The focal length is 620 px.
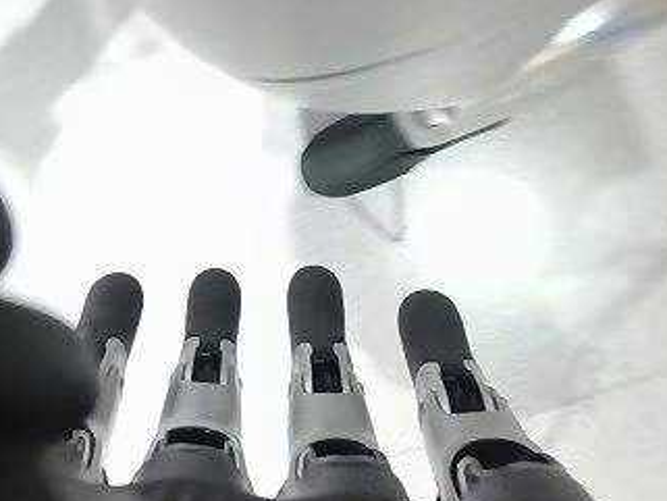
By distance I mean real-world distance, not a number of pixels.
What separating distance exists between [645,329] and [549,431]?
0.109m

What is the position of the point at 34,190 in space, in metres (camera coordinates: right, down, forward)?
(-0.285, -0.060, 0.558)

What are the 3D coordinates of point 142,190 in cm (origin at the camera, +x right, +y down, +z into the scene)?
(-17.6, -5.7, 55.7)

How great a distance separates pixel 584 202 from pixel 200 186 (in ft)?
1.031

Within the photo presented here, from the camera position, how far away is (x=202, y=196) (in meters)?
0.557

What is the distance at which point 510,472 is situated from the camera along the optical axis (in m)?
0.093

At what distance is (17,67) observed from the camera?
1.824ft

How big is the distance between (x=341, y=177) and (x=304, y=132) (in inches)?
2.14

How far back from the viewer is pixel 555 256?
550mm

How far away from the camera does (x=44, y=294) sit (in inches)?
22.03

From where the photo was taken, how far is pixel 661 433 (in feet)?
1.807

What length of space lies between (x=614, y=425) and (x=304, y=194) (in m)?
0.318

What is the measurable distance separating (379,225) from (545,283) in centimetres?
14.1

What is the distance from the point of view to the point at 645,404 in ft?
1.810

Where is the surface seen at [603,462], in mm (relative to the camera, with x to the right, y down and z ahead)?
(219, 177, 556)

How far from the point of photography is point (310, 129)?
55.5 centimetres

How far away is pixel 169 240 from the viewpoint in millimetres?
557

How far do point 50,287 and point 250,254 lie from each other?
0.198m
